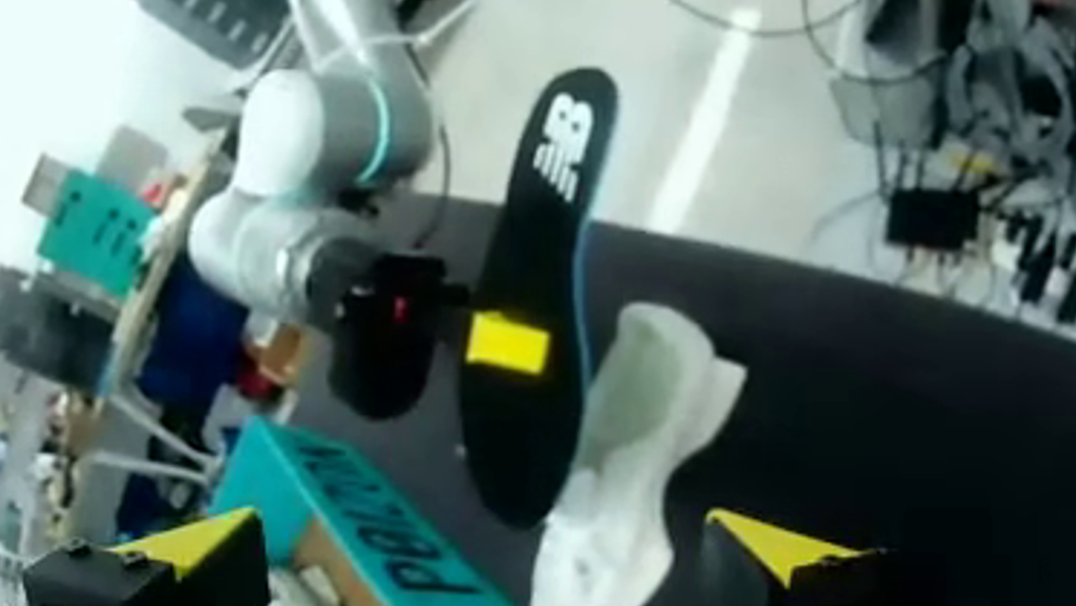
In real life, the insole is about 10.2 inches long.
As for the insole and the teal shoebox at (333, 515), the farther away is the teal shoebox.
